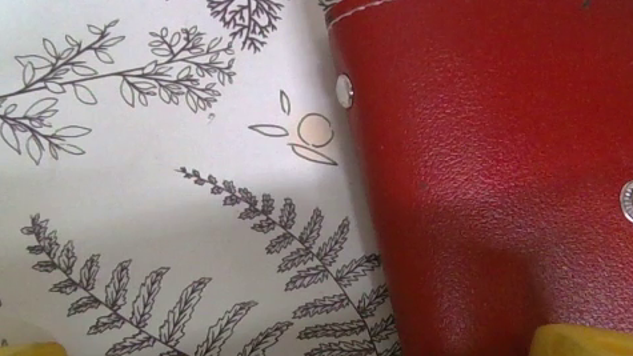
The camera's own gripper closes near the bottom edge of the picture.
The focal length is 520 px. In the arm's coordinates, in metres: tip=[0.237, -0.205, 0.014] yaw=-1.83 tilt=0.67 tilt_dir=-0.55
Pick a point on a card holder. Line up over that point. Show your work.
Card holder: at (511, 128)
Going straight down, the gripper lands at: (302, 339)
Offset right in the picture ≈ 0.037 m
Offset up in the picture ≈ 0.039 m
Picture right, in the arm's axes = (cos(yaw), sin(yaw)) = (cos(-1.83), sin(-1.83)) = (-0.256, -0.967)
Picture up, in the arm's axes = (-sin(yaw), cos(yaw)) = (0.967, -0.256)
Move = offset right × picture right + offset up × picture up = 0.037 × (-0.256, -0.967) + 0.039 × (0.967, -0.256) = (0.028, -0.046) m
Goal = tip + move = (0.237, -0.205) + (0.028, -0.046) = (0.265, -0.251) m
Distance to move = √(0.028² + (-0.046)²) = 0.054 m
Already lined up (within 0.02 m)? 0.054 ≥ 0.02, so no
